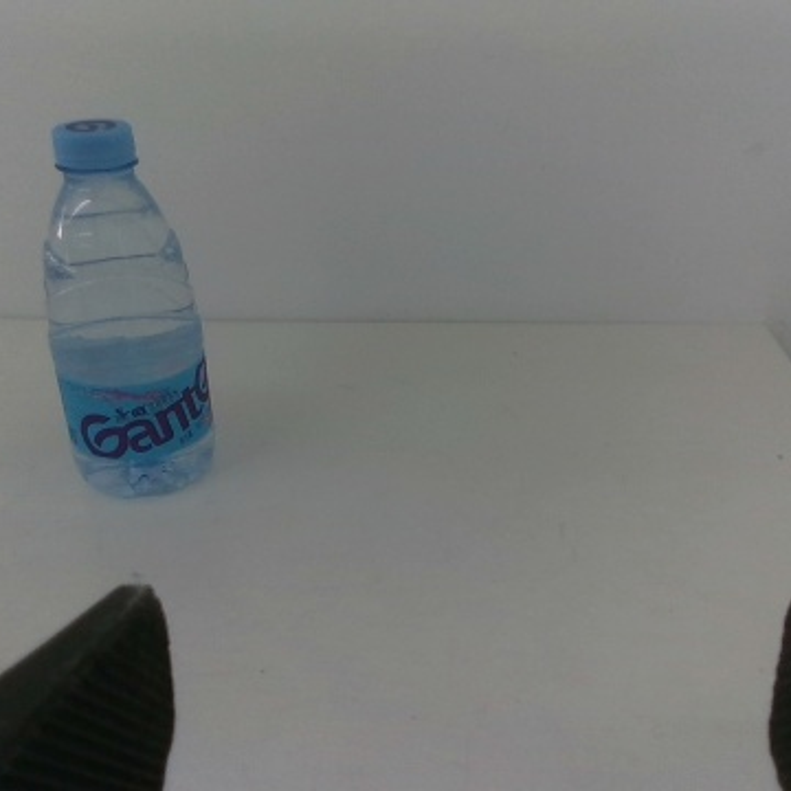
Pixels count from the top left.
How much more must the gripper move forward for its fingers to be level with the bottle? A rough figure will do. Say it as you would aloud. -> twelve inches
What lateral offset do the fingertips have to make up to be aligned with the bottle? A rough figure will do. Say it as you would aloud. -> five inches left
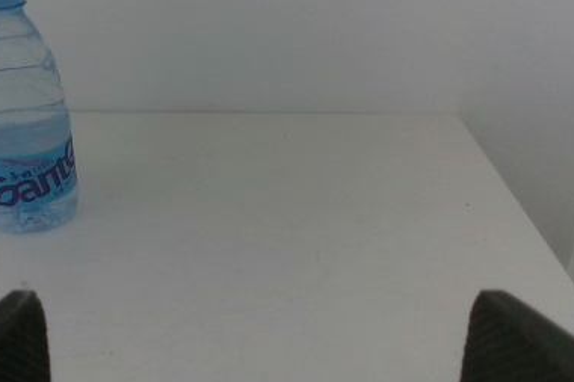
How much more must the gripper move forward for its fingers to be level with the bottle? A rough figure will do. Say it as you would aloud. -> twelve inches
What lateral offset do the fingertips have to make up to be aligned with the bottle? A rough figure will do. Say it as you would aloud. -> five inches left
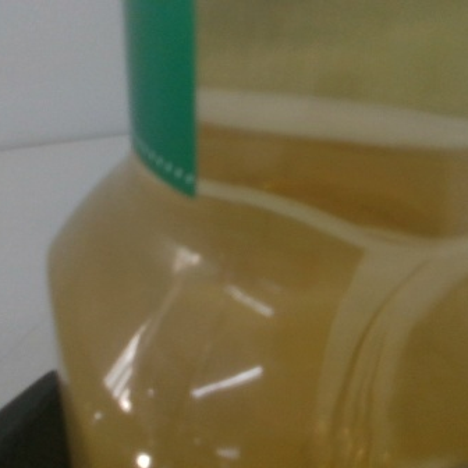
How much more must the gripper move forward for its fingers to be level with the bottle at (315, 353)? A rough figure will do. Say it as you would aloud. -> five inches
